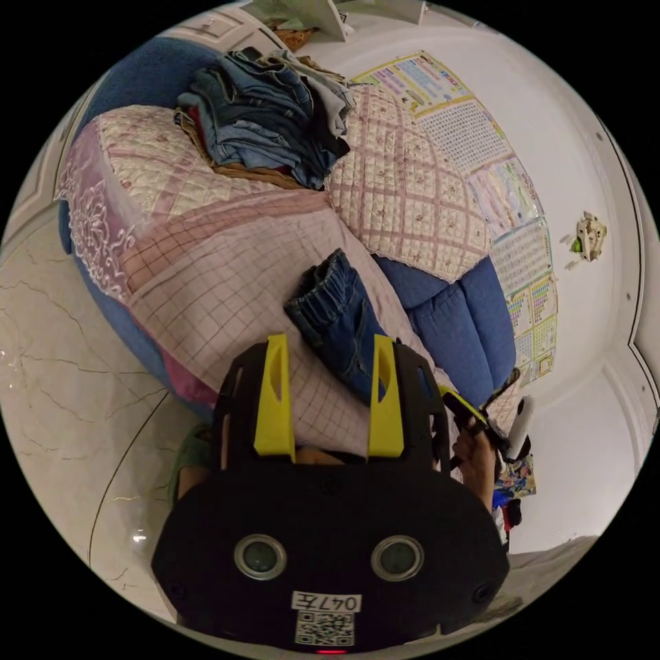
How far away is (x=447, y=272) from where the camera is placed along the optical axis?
1086 mm

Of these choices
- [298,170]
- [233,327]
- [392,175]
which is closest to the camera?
[233,327]

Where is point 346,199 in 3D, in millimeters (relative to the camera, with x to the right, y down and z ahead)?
(71, -733, 896)

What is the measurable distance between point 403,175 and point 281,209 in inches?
32.11

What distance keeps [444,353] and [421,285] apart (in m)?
0.577

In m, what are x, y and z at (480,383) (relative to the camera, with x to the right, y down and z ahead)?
(1.438, 0.478, 1.521)

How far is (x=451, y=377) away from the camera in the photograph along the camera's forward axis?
1449mm

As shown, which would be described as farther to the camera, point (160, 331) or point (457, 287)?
point (457, 287)

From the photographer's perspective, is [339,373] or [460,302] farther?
[460,302]

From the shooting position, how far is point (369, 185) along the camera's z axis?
846 millimetres

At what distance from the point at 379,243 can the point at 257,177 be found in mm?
734

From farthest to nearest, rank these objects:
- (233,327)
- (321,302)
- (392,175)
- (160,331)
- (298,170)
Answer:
(392,175) → (298,170) → (321,302) → (233,327) → (160,331)

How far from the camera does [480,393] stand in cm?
157.9

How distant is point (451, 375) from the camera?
143.9cm

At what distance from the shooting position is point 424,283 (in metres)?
1.145

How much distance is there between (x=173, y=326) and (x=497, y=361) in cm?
225.8

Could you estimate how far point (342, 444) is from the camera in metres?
0.346

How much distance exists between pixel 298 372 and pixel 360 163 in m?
1.116

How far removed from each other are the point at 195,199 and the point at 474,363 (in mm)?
1976

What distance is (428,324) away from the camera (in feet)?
4.177

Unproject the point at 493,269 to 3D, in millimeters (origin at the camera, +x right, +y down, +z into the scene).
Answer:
(1290, -521, 1169)

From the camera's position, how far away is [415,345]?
45.26 inches

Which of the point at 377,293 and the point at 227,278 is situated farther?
the point at 377,293
